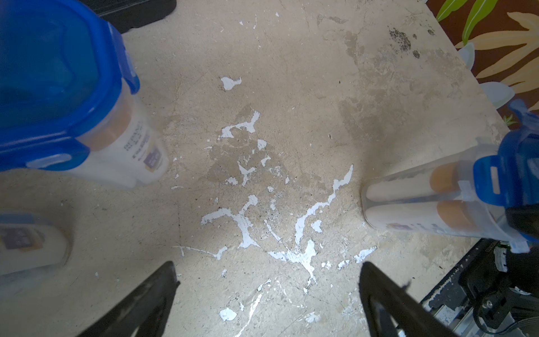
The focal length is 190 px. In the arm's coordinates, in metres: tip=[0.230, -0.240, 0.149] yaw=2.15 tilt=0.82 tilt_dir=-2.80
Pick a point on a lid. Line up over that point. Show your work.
Lid: pixel (66, 63)
Going straight down, the gripper lands at: (239, 250)
Offset right in the image ~ -0.102 m
Offset up in the image ~ 0.089 m
Image right, in the arm's axes = (cos(yaw), sin(yaw)) = (cos(2.15), sin(2.15)) = (-0.547, 0.837)
Image up, in the arm's axes = (-sin(yaw), cos(yaw)) = (-0.837, -0.547)
Move = offset right * image right + offset up * image up = -0.102 * (-0.547, 0.837) + 0.089 * (-0.837, -0.547) = (-0.019, -0.134) m
Goal = tip + move = (0.230, -0.240) + (-0.019, -0.134) = (0.211, -0.374) m
Length of the move = sqrt((-0.019)**2 + (-0.134)**2) = 0.135 m
Lined up to begin with (within 0.02 m)? 0.135 >= 0.02, so no
